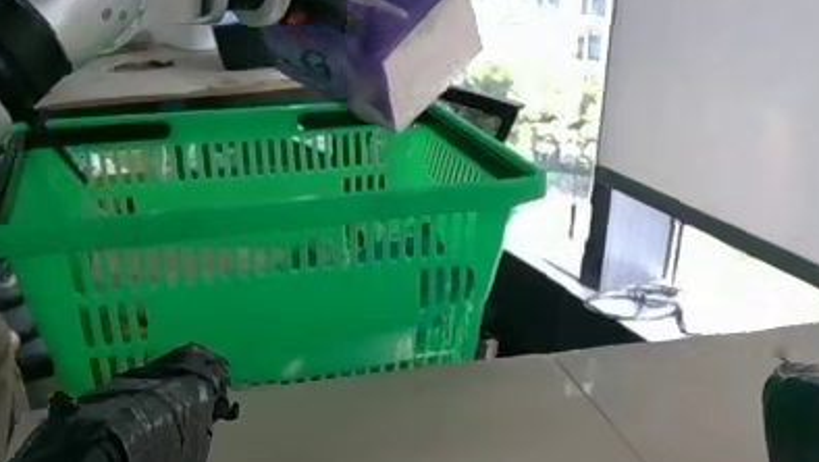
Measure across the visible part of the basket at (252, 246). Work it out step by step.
Real span ≈ 34.0 cm
Opposite edges: (10, 261), (504, 231)
Span in the image = √((504 − 10)² + (261 − 231)²) = 495 px
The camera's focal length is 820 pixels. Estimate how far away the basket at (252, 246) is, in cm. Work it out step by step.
Depth = focal length × real span ÷ span in the image = 820 × 34.0 ÷ 495 = 56.3 cm
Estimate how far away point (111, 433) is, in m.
0.072
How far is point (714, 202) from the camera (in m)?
1.016
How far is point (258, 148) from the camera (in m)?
0.783
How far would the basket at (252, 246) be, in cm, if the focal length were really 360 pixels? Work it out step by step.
Depth = focal length × real span ÷ span in the image = 360 × 34.0 ÷ 495 = 24.7 cm
